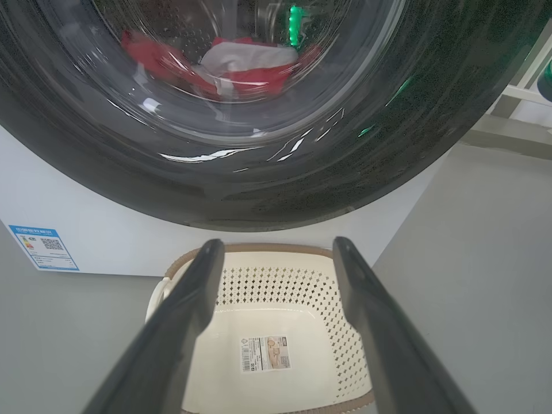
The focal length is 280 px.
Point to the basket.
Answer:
[278, 282]

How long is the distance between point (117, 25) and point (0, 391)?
527 millimetres

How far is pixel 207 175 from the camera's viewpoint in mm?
326

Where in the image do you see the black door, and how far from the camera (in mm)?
[197, 189], 333 mm

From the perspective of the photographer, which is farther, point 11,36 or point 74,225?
point 74,225

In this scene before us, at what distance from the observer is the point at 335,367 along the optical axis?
45.7cm

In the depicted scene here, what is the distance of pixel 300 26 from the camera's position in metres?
0.335

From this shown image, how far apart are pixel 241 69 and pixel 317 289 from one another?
38.1cm

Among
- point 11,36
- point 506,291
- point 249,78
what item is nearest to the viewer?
point 11,36

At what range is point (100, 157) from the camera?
30.5cm

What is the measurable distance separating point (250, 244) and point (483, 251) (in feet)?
2.314

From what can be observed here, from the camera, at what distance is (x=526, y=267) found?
748 mm

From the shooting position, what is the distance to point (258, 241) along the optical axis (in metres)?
0.462

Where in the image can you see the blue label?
[42,246]

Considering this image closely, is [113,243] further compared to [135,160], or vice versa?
[113,243]

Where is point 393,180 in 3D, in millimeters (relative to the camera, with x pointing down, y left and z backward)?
(-29, -135, -319)

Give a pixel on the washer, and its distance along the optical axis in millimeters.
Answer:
(81, 230), 423 millimeters

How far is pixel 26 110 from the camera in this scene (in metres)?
0.270

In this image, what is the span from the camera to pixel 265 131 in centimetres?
35.1

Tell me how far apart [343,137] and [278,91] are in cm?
12.2

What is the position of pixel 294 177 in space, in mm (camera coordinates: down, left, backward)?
(-33, -22, -321)
